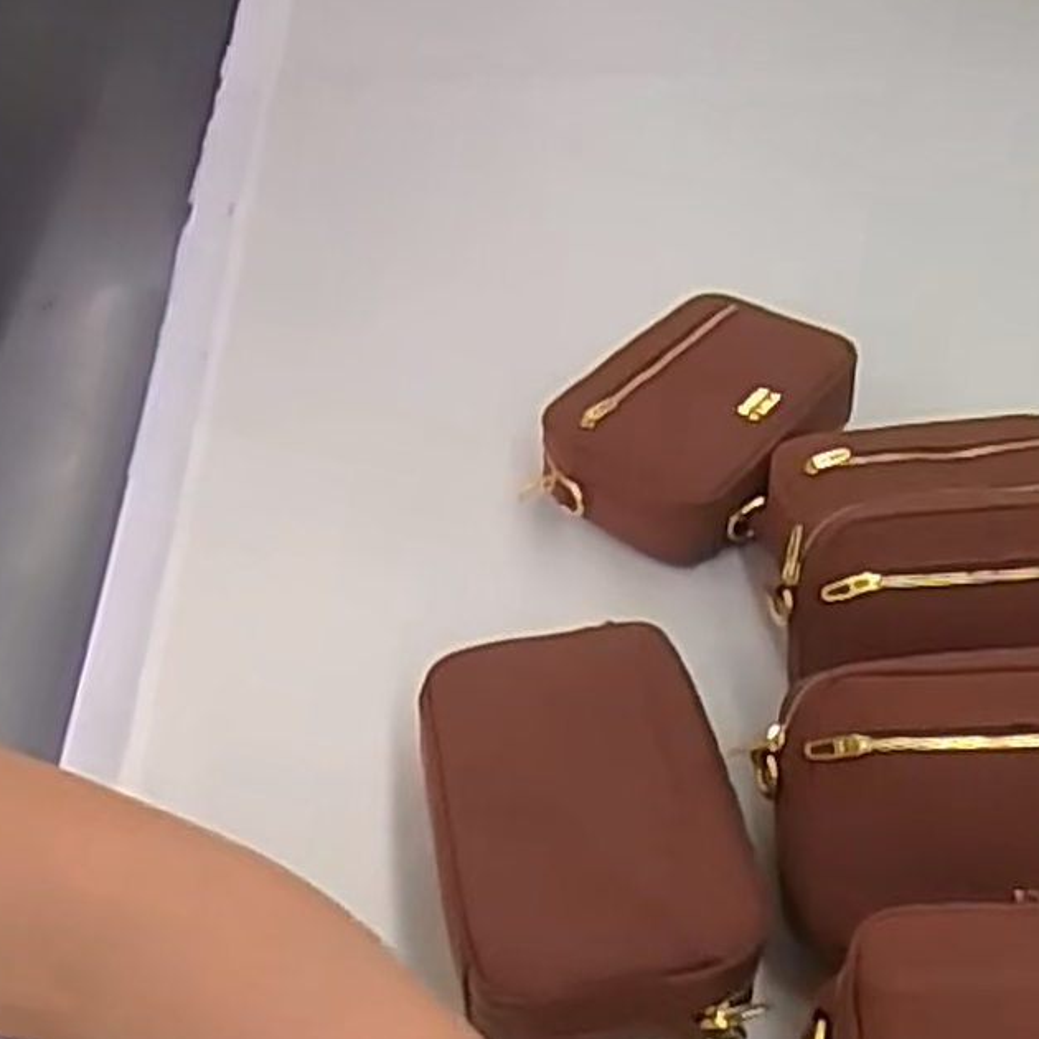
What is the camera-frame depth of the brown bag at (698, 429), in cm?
75.0
